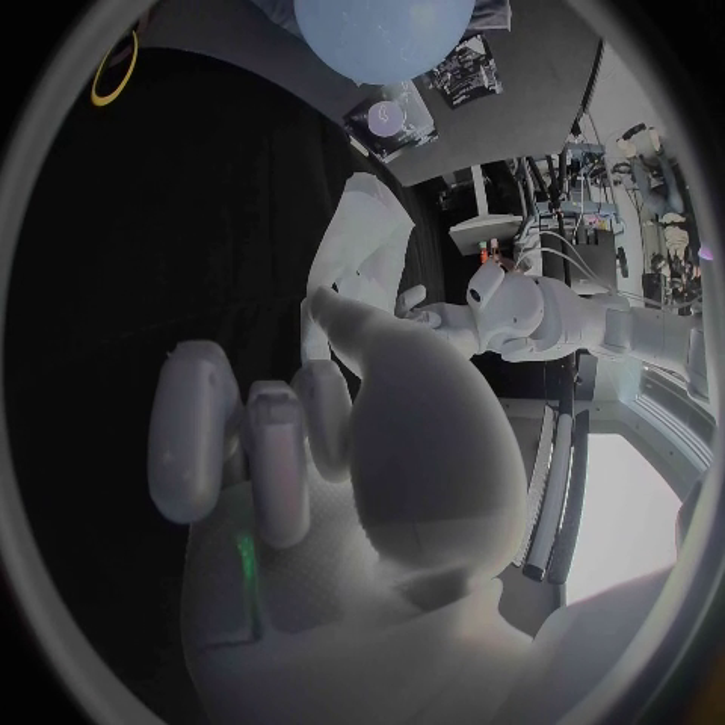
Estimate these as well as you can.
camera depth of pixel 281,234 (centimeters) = 55.0
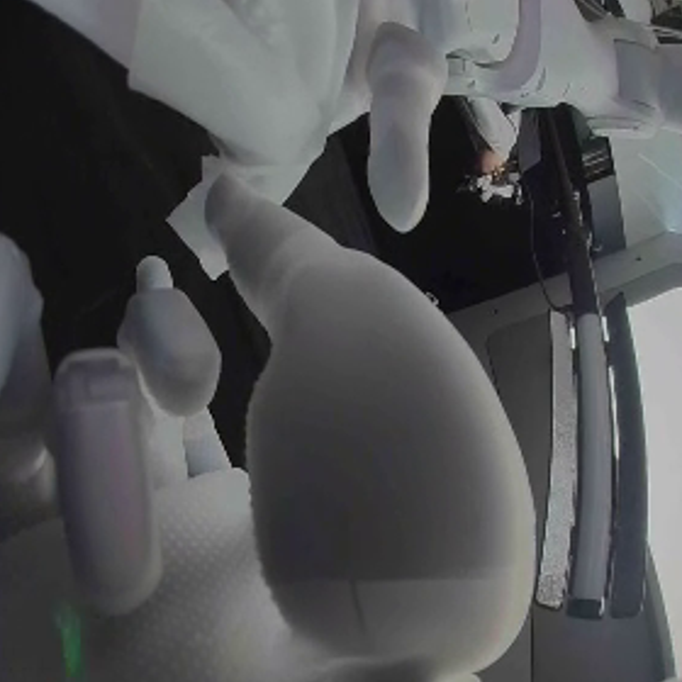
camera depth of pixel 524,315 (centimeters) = 254.7
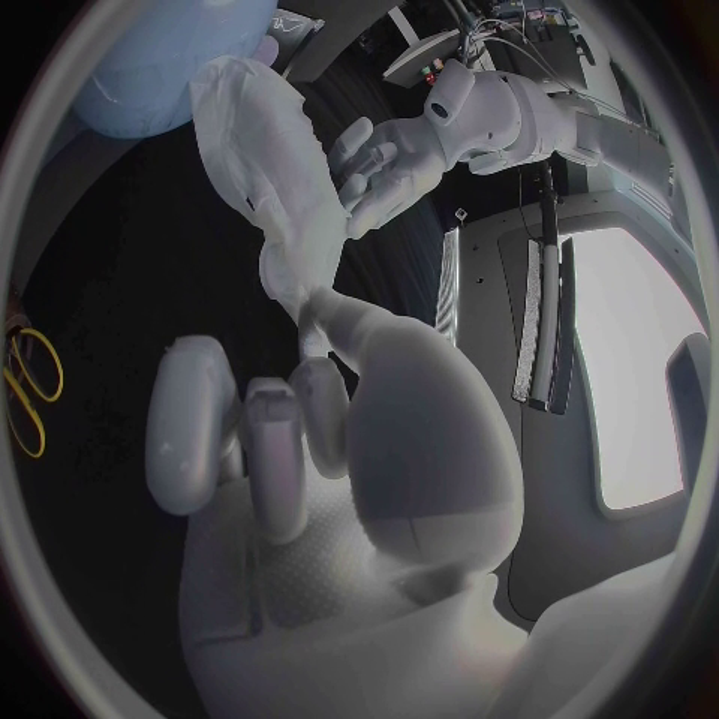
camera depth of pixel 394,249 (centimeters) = 133.2
